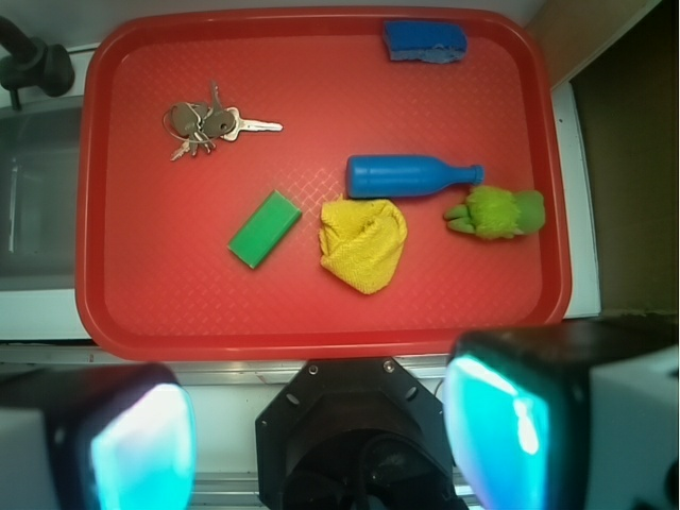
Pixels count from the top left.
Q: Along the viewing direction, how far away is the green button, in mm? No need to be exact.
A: I can't find the green button in this picture.
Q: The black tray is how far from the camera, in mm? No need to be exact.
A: I can't tell, because I don't see any black tray.
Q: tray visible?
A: Yes
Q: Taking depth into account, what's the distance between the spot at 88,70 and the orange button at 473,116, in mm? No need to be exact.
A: I can't see the orange button here.
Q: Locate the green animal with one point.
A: 497,210
